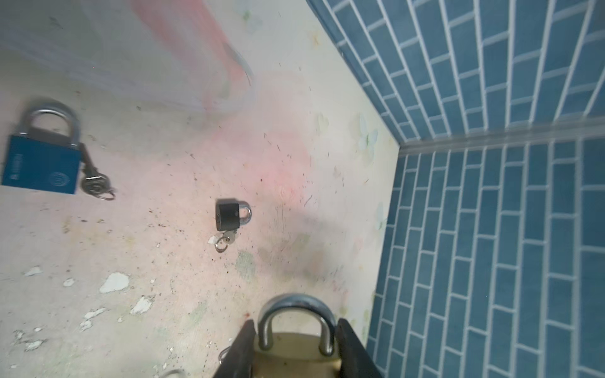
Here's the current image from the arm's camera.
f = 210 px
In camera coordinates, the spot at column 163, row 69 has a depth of 8.9 inches.
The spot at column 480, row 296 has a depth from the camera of 20.7 inches.
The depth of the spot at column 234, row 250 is 11.7 inches.
